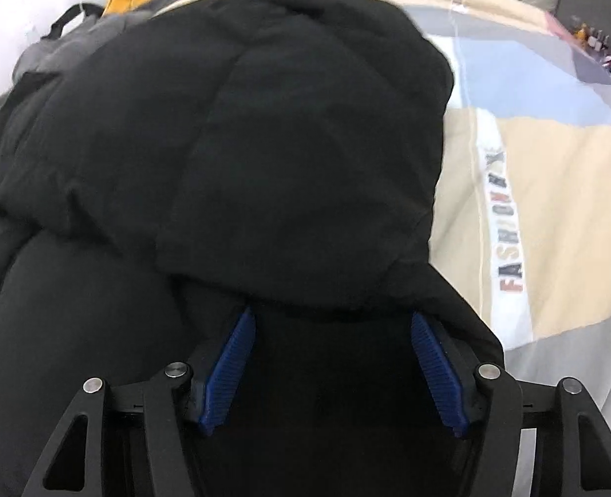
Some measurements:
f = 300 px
### Give me the depth of the point at x=399, y=283.
0.101 meters

### From where this photo was taken, how far away is the point at x=400, y=234?
0.104 meters

### Say the depth of the point at x=242, y=282.
0.107 meters

### How far off is the point at x=447, y=263 from whoever took this picture?
0.171 meters

### Compute the norm of the vector from the point at x=400, y=234 to the point at x=447, y=263.
0.085 meters

### I want to know how far the point at x=296, y=308 is from the point at x=237, y=29.
0.131 meters

### What is the depth value of the point at x=237, y=29?
0.116 meters

